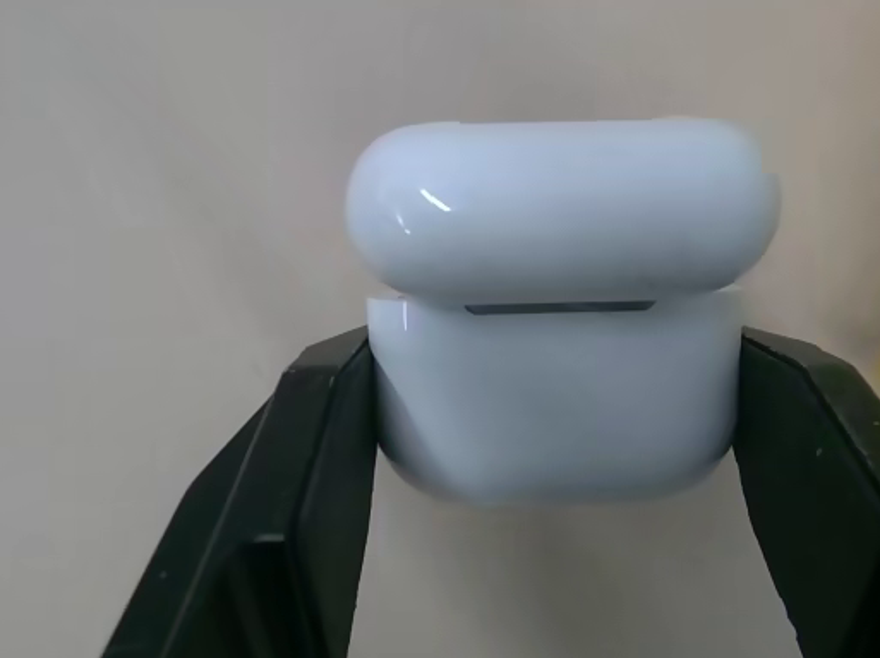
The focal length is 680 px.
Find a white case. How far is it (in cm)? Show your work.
Pixel: (560, 328)
Endpoints: (368, 316), (738, 308)
Size in pixels = sqrt((738 - 368)^2 + (316 - 308)^2) = 370 px
Real size ≈ 4.6 cm
Distance = focal length * real size / size in pixels = 680 * 4.6 / 370 = 8.5 cm
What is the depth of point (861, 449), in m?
0.065
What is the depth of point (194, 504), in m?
0.064
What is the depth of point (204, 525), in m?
0.062
